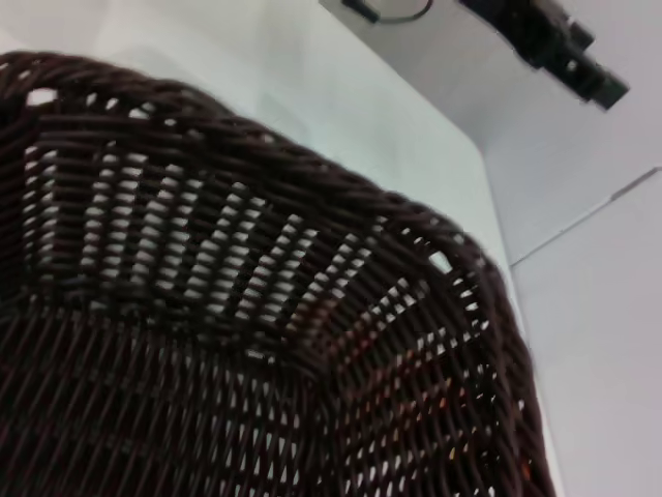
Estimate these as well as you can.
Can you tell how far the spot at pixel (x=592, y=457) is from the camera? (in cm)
41.2cm

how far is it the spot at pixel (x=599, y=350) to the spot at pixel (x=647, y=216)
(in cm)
11.0cm

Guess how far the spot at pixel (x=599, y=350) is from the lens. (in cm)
45.0cm

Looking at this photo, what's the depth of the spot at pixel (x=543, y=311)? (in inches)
20.4in

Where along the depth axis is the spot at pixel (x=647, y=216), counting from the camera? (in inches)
18.7in

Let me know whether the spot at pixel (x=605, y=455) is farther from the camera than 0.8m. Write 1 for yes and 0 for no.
0

